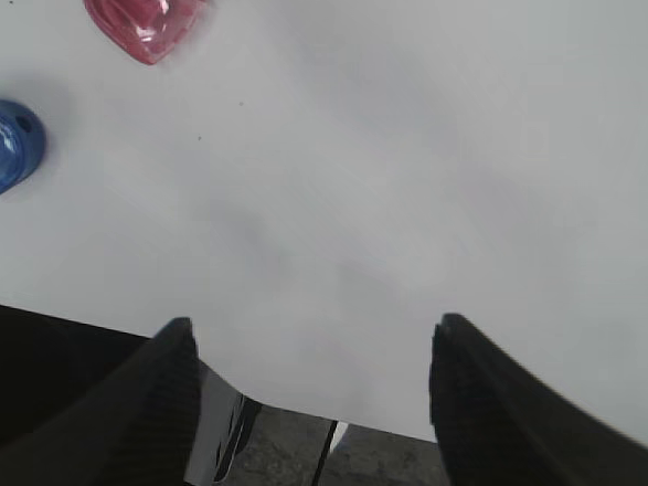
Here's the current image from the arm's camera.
Tell me the distance between the camera and the spot at (264, 299). [cm] Answer in a sentence.
Its depth is about 26.5 cm.
What distance separates the spot at (106, 344) from the spot at (264, 299) in cm? Tell me briefly.
Estimated: 8.6 cm.
At what distance from the camera does the spot at (298, 156) appear in cm? Answer in a sentence.
The depth is 23.7 cm.
Is the spot at (191, 120) set back farther from the camera than the spot at (396, 318)? Reply YES or NO.
NO
The spot at (163, 310) and the spot at (396, 318): distance in cm? Tell me briefly.
About 11.4 cm, straight-line.
